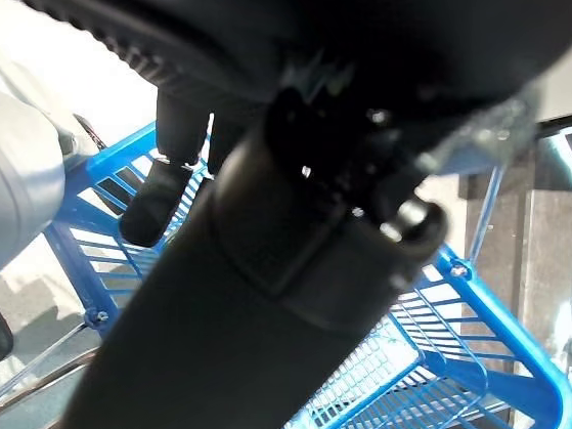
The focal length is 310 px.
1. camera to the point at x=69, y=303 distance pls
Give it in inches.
It's roughly 18.0 in from the lens.
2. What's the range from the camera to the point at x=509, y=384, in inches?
It's about 9.2 in away.
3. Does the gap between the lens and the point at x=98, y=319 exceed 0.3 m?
No.
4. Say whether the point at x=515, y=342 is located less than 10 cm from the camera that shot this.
No.
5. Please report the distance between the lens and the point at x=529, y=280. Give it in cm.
About 58.9 cm.
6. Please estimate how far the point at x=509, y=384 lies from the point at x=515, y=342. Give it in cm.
About 5.5 cm, straight-line.
